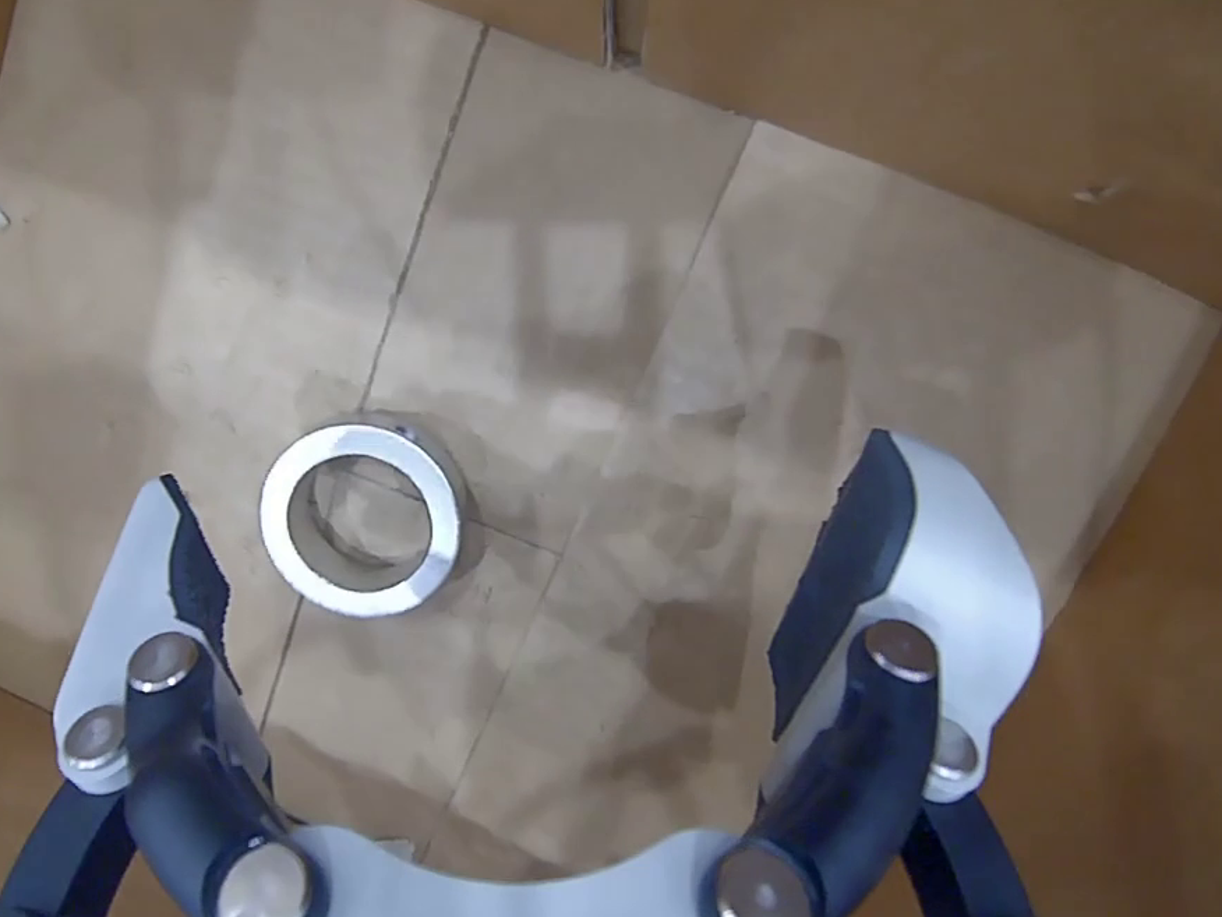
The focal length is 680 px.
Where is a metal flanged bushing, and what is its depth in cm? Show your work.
Pixel: (328, 575)
Edge pixels: (260, 517), (463, 517)
Apparent size = 463 - 260 = 203 px
Physical size ≈ 5.0 cm
Depth = focal length × physical size / apparent size = 680 × 5.0 / 203 = 16.7 cm
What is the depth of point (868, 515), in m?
0.090
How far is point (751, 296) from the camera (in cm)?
15.6
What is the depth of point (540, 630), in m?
0.180
